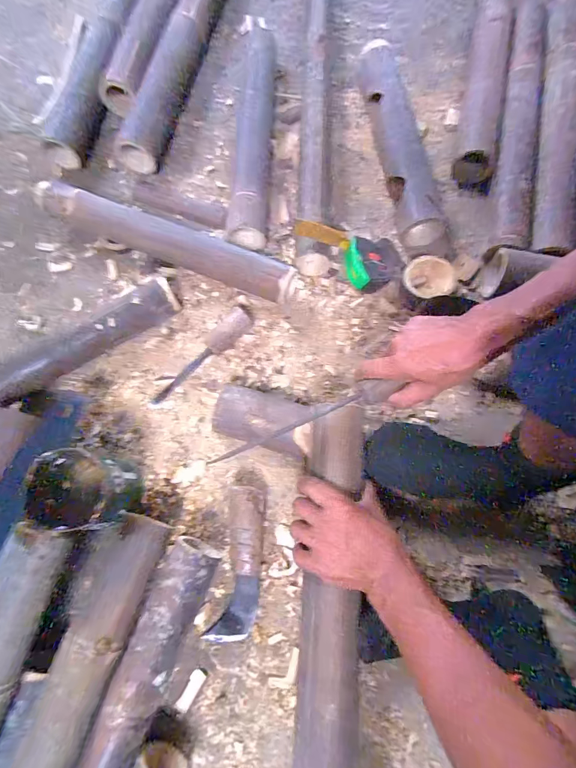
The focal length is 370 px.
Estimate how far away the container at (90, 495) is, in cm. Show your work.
Edge pixels: (24, 490), (143, 490)
Physical span ≈ 16.1 cm
Span in pixels = 143 - 24 = 119 px
Distance = focal length × physical span / span in pixels = 370 × 16.1 / 119 = 50.1 cm
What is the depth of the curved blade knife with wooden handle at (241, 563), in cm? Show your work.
Edge pixels: (256, 487), (225, 643)
Physical span ≈ 21.2 cm
Span in pixels = √((256 - 225)² + (643 - 487)²) = 159 px
Distance = focal length × physical span / span in pixels = 370 × 21.2 / 159 = 49.3 cm
